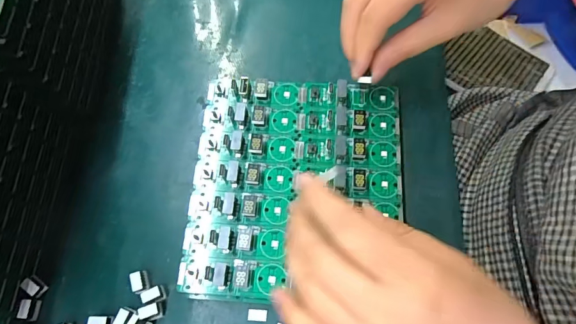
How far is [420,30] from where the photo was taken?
237 millimetres

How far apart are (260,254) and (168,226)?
0.073 metres

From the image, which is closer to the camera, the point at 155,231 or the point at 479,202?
the point at 155,231

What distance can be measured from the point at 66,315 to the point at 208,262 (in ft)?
0.322

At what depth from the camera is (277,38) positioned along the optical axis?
1.062 ft

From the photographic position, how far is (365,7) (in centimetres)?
22.9

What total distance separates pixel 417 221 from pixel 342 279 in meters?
0.106

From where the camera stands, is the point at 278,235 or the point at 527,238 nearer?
the point at 278,235

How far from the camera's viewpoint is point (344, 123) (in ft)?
0.902

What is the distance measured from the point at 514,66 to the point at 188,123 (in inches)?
30.54

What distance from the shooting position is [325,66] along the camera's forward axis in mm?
310

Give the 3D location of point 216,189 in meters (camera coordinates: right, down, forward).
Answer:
(-0.048, 0.018, 0.262)

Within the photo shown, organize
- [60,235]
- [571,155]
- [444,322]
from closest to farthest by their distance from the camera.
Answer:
1. [444,322]
2. [571,155]
3. [60,235]

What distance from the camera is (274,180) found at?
0.262 m

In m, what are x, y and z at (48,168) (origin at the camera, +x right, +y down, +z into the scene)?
(-0.164, 0.005, 0.268)

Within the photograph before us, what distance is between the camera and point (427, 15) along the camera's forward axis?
233 millimetres

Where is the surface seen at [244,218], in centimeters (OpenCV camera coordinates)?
(-2.8, 3.7, 25.3)

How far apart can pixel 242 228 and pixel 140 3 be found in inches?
8.98

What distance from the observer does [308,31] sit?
12.74 inches

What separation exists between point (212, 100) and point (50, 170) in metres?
0.121

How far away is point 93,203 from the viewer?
0.910 ft

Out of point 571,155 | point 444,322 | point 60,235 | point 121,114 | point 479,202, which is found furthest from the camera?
point 479,202

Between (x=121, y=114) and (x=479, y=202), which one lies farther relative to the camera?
(x=479, y=202)
